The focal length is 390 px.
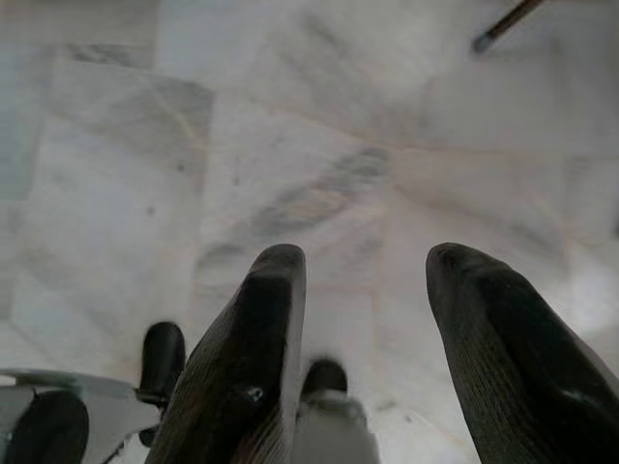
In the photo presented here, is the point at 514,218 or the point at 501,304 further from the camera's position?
the point at 514,218

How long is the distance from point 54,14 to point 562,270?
1123mm

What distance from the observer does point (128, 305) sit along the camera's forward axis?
26.04 inches

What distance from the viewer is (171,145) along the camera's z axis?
0.685 meters

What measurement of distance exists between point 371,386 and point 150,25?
780 millimetres

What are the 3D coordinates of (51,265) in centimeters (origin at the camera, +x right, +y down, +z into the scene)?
(-44.4, 6.1, 67.3)

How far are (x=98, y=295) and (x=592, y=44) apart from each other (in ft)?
3.573

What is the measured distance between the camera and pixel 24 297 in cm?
67.1

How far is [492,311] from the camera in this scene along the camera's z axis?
66 mm

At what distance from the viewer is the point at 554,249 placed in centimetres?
64.7

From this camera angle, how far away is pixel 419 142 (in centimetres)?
67.1

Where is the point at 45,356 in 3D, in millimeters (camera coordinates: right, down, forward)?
(-444, 214, 660)

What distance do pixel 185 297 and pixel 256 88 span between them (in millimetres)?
384

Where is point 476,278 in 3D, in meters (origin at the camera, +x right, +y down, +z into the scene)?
(0.032, 0.009, 0.074)

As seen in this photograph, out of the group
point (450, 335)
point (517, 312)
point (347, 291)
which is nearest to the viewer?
point (517, 312)

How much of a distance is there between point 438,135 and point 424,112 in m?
0.048

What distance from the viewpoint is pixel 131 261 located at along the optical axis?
2.190 feet

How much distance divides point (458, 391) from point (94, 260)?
2.335 feet

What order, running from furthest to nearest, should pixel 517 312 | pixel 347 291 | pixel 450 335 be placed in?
pixel 347 291 > pixel 450 335 > pixel 517 312

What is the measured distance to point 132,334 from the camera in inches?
25.88

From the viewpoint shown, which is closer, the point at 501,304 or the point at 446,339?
the point at 501,304

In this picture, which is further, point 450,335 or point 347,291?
point 347,291

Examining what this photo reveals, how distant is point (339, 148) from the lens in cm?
67.3
